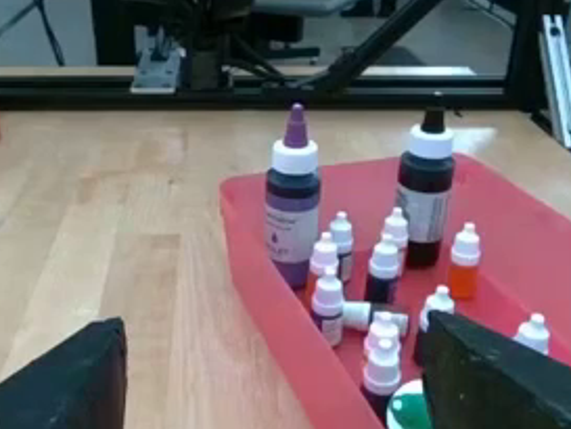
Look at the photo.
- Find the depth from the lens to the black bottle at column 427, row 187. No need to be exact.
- From where the picture was taken, the black bottle at column 427, row 187 is about 46 cm away.
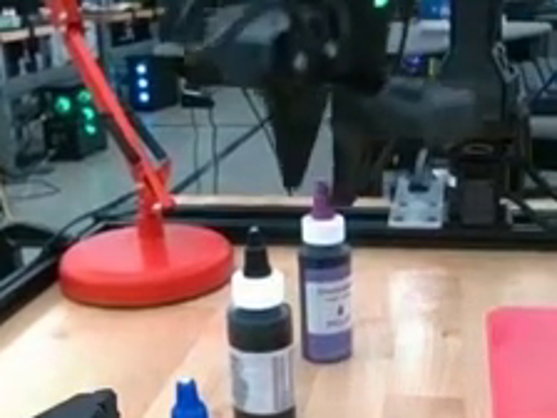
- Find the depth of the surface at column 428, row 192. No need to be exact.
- From where the picture was taken, the surface at column 428, row 192 is about 79 cm away.
